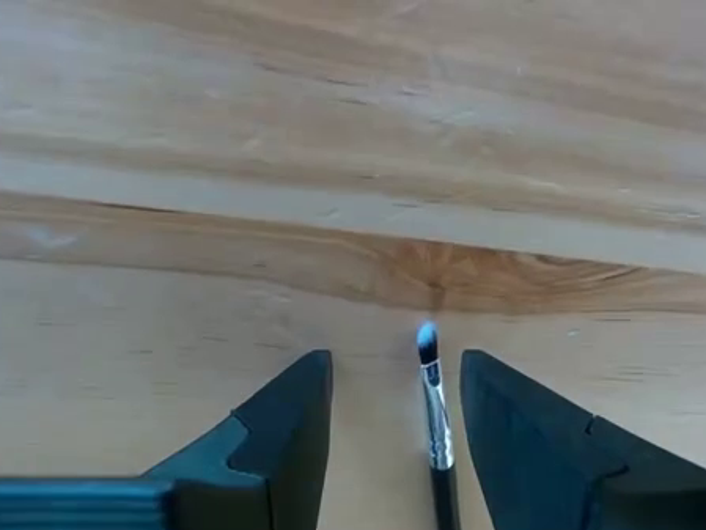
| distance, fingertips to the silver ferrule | 1.0 in |
